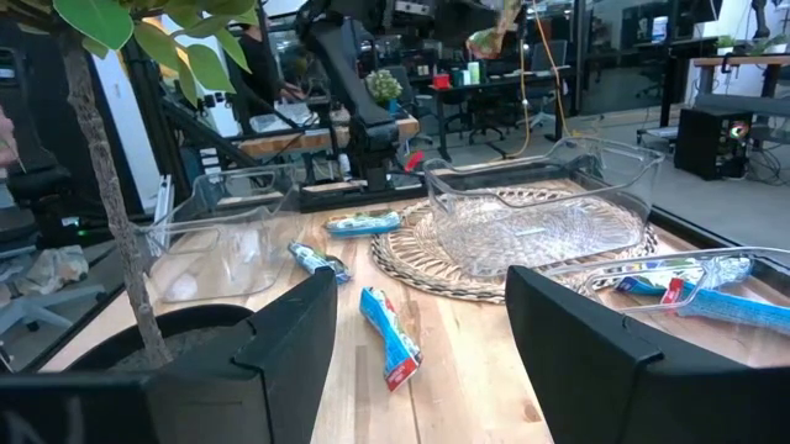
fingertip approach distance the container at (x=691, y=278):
0.245 meters
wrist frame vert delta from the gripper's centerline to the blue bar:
down: 0.155 meters
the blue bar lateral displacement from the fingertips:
left: 0.011 meters
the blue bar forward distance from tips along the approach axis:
0.192 meters
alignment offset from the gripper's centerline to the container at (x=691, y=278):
right: 0.277 meters, down: 0.133 meters
